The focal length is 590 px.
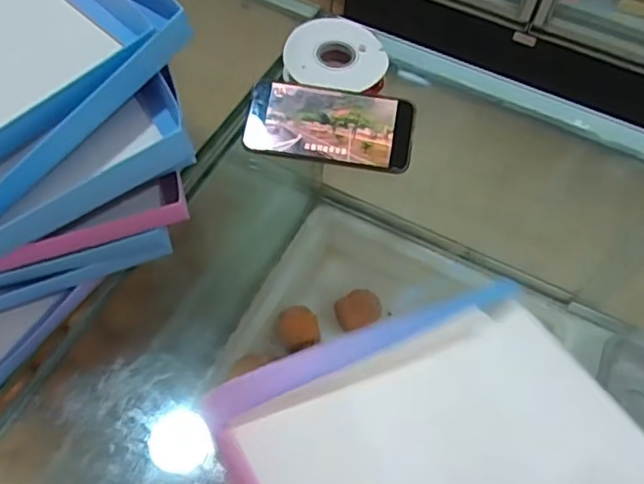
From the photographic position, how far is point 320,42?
614 millimetres

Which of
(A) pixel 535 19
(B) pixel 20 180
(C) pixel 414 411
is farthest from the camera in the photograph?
(A) pixel 535 19

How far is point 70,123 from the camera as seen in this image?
1.241 ft

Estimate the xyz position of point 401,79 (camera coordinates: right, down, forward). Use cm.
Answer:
(26.1, -53.8, 194.7)

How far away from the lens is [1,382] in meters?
0.44

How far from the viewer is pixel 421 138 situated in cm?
188.8

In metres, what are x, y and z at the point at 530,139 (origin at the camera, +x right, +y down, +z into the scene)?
(0.654, -0.320, 1.844)

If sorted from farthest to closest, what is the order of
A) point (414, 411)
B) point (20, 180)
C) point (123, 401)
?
point (123, 401) > point (414, 411) > point (20, 180)

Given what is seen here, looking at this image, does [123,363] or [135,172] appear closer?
[135,172]

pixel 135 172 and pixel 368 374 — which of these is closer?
pixel 135 172

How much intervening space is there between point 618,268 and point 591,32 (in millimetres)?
680

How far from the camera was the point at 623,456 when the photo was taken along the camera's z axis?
393mm

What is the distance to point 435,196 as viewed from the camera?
1877 millimetres

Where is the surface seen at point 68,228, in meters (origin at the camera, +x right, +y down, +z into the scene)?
(-0.165, -0.008, 0.385)

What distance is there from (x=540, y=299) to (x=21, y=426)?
70.9cm

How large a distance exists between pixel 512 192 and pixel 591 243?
284 millimetres

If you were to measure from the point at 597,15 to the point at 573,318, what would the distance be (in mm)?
1181

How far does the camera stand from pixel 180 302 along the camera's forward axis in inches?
31.42

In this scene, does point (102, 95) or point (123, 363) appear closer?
point (102, 95)

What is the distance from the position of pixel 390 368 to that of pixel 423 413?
0.124 ft

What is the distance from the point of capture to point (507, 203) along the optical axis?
179.5 centimetres

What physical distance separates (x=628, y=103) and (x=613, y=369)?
121.9 cm

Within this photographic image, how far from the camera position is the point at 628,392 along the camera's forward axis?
80.9 centimetres
